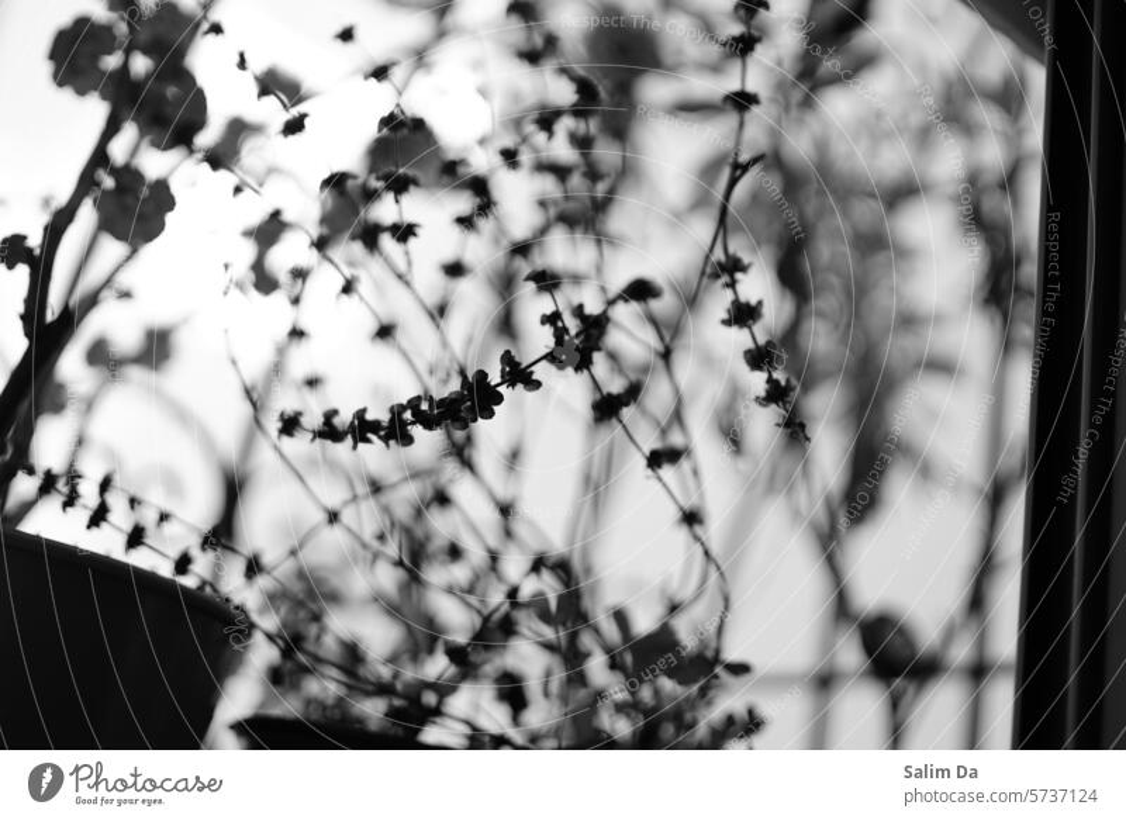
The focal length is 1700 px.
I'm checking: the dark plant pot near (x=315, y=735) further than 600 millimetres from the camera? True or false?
true
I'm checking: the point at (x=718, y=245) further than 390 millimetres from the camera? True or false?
true
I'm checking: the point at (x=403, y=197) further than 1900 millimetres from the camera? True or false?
false
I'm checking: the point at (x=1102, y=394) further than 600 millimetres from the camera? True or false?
true
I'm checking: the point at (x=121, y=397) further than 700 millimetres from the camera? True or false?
true
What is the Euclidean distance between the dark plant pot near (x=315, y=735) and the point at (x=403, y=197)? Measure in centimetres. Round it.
29
